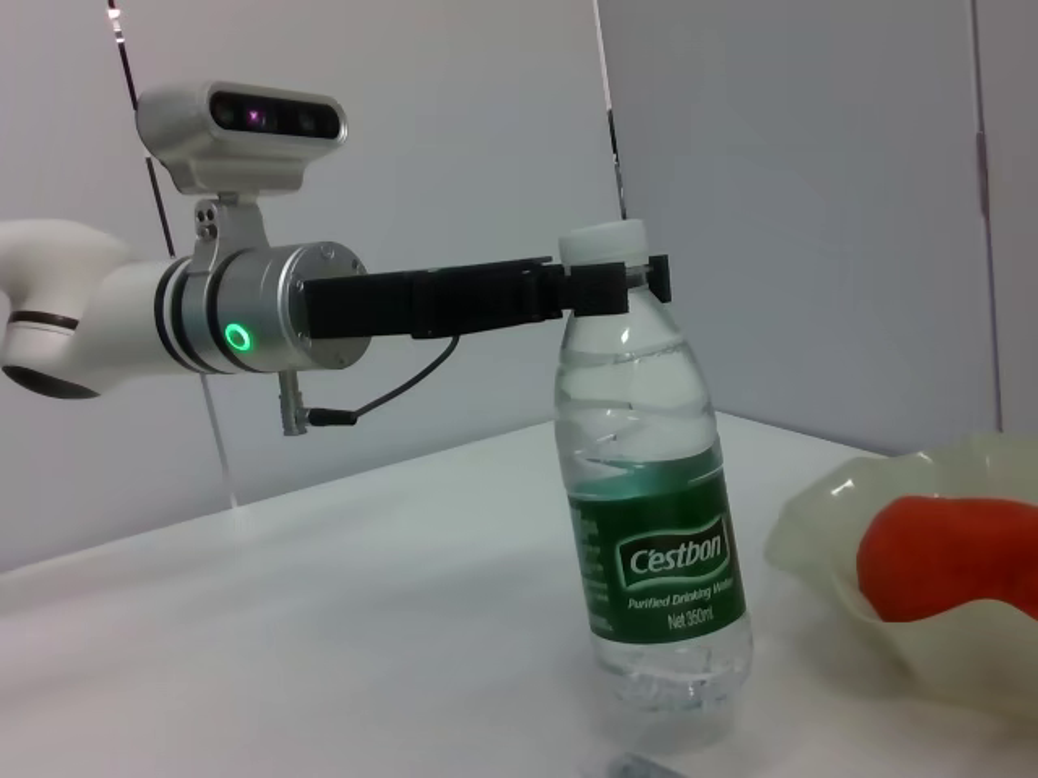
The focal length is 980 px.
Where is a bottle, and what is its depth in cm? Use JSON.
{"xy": [636, 425], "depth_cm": 34.1}
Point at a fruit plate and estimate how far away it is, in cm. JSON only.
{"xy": [970, 655], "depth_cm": 36.1}
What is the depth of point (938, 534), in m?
0.408
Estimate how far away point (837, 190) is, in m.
0.677
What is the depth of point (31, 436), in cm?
79.1
